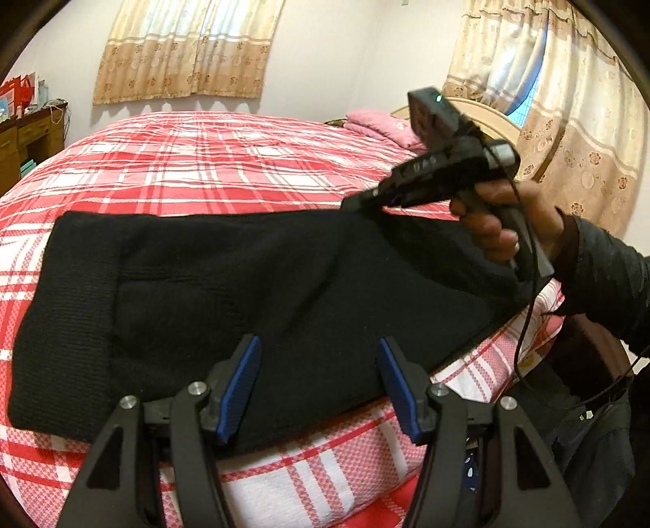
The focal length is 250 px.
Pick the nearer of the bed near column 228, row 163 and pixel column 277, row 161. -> The bed near column 228, row 163.
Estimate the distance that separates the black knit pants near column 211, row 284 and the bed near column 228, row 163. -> 0.275 m.
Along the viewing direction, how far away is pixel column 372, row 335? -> 0.144 m.
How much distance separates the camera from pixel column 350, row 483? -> 0.086 m.
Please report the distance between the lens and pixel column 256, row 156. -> 0.381 m.
